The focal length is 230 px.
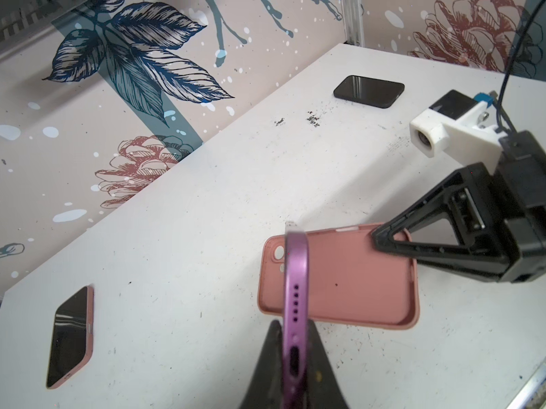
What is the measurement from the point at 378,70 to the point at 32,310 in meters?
0.938

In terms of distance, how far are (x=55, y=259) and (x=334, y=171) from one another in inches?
27.87

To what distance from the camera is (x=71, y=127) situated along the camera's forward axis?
53.9cm

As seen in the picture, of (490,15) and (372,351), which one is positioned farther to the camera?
(490,15)

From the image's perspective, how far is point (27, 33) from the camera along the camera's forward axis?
0.443 m

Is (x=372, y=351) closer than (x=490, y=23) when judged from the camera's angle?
Yes

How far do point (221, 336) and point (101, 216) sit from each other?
519 mm

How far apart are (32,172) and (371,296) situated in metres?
0.719

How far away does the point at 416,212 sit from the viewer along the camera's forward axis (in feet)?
0.556

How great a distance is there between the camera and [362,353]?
261mm

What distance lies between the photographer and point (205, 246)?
0.450 metres

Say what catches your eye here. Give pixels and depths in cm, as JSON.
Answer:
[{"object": "pink phone case", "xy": [347, 279], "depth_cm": 19.2}]

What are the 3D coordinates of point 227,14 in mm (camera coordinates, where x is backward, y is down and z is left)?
(-558, -429, 108)

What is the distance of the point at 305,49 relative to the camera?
2.244 feet

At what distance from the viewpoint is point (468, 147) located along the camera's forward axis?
174mm

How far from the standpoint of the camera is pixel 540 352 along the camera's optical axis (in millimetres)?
204

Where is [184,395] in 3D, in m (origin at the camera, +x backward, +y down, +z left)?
(-0.317, 0.234, 0.114)

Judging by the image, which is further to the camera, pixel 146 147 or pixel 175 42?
pixel 146 147
